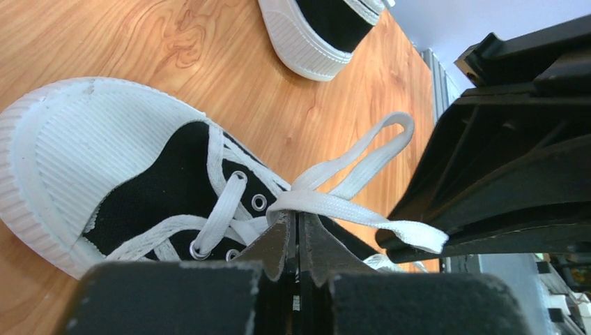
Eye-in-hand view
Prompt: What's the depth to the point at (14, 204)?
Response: 10.0 cm

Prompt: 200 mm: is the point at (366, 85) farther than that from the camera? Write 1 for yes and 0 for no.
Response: 1

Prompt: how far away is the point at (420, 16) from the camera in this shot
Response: 61.3 cm

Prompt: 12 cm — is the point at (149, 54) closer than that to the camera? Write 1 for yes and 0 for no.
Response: 0

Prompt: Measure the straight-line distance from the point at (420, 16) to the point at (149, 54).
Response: 59.8 cm

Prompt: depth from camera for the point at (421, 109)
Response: 49.9 cm

